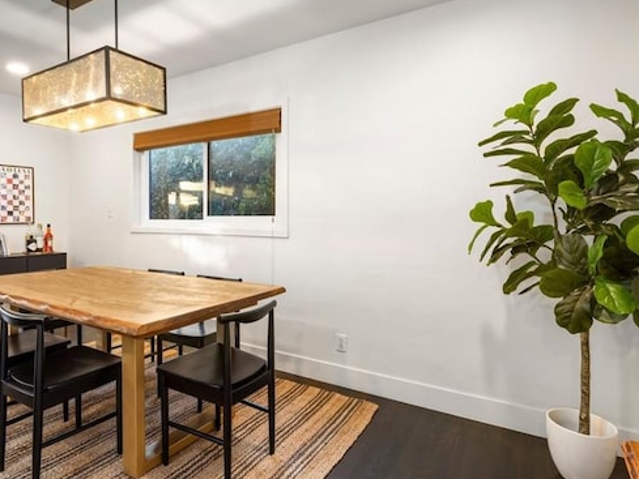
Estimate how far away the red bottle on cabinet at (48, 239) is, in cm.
455.3
